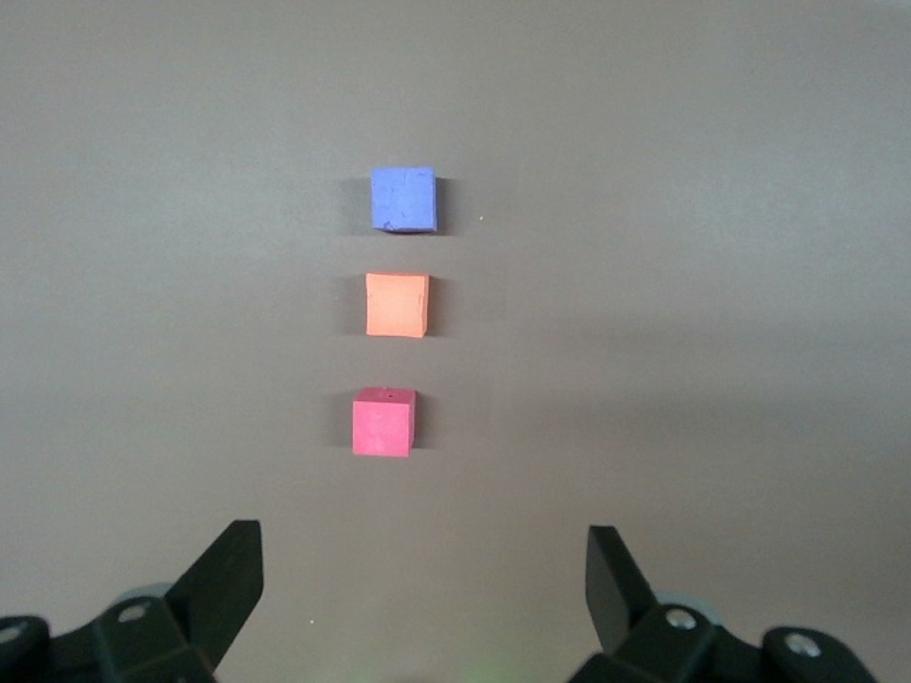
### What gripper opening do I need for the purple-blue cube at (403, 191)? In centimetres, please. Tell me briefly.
About 6.2 cm.

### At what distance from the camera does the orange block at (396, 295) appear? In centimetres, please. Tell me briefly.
56.5 cm or so.

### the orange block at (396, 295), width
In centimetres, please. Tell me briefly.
Looks like 6.1 cm.

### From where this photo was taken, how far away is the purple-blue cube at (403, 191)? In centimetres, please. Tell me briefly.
Approximately 54.6 cm.

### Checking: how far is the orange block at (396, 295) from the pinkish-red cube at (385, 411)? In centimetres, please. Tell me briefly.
Just about 12.3 cm.

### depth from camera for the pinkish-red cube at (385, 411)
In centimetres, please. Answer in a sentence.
The pinkish-red cube at (385, 411) sits about 58.2 cm away.

